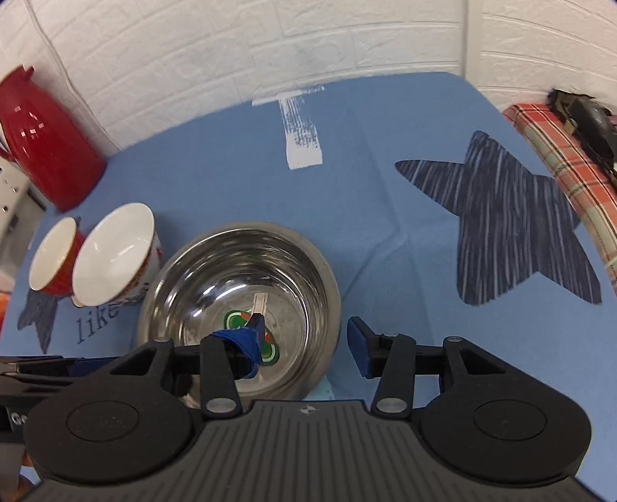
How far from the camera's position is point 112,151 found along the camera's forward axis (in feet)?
1.493

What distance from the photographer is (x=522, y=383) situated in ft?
0.178

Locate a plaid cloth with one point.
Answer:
(563, 160)

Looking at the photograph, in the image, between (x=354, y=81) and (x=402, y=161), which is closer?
(x=402, y=161)

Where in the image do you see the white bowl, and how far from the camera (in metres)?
(115, 254), 0.261 metres

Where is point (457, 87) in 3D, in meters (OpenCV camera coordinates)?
(0.222, -0.245, 0.344)

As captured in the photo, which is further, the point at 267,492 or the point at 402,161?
the point at 402,161

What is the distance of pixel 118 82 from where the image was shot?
13.72 inches

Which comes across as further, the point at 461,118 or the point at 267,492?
the point at 461,118

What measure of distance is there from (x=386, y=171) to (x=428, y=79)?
0.237 metres

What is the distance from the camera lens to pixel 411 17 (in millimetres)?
310

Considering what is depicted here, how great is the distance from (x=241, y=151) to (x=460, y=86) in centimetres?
33.6

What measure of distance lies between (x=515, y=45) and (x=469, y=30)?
4.30 inches

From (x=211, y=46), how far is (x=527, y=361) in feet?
1.707

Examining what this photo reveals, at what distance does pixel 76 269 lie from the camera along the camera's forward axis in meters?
0.224

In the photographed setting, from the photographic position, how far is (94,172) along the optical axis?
0.403 metres

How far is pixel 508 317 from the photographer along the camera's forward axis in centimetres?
17.2

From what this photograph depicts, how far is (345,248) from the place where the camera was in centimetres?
23.4

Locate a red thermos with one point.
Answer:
(45, 141)

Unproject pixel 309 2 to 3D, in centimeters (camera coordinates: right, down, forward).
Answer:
(0.1, -34.7, 29.5)
